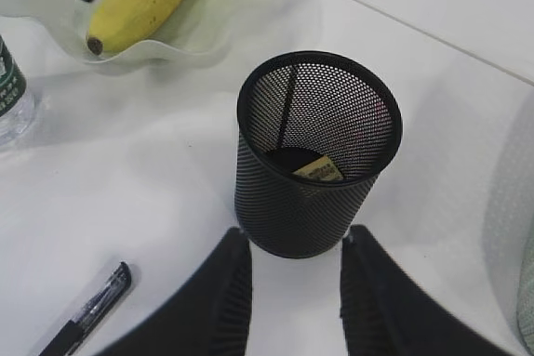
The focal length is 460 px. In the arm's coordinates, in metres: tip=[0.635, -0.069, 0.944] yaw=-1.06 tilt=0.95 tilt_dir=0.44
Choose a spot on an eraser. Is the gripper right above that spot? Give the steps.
Eraser: pixel (316, 168)
Where the gripper would land: (261, 329)
Error right in the image ≈ 0.034 m
Error up in the image ≈ 0.100 m
Image right, in the arm's axes = (cos(yaw), sin(yaw)) = (cos(-1.06), sin(-1.06)) = (0.489, -0.872)
Image up, in the arm's axes = (-sin(yaw), cos(yaw)) = (0.872, 0.489)
Move = error right × image right + error up × image up = 0.034 × (0.489, -0.872) + 0.100 × (0.872, 0.489) = (0.104, 0.019) m
Target = tip + move = (0.635, -0.069) + (0.104, 0.019) = (0.739, -0.050) m
Length of the move = √(0.104² + 0.019²) = 0.106 m
Lined up (within 0.02 m)? 0.106 ≥ 0.02, so no
